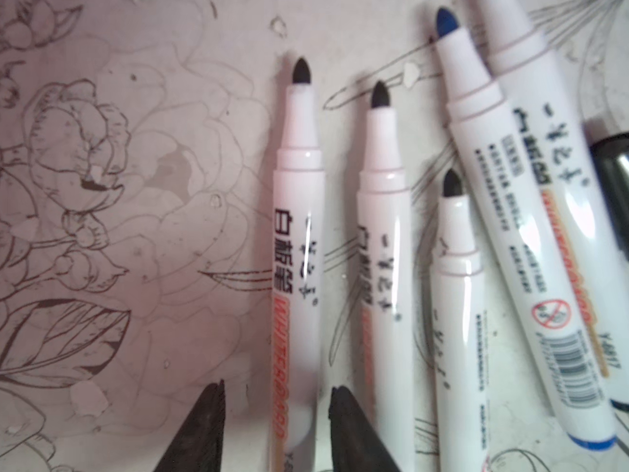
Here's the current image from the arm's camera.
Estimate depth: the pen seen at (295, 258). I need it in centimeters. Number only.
8.4
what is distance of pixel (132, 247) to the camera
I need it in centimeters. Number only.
8.7
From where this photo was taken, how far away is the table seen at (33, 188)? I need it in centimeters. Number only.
8.0
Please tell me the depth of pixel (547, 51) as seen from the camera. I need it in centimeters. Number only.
8.2
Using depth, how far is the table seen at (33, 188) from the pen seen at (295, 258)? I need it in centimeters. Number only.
7.3
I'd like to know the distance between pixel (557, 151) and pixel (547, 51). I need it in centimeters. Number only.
2.3
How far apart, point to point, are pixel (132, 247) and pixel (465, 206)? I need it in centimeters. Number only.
9.2
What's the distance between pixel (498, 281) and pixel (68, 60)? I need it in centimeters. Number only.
13.6
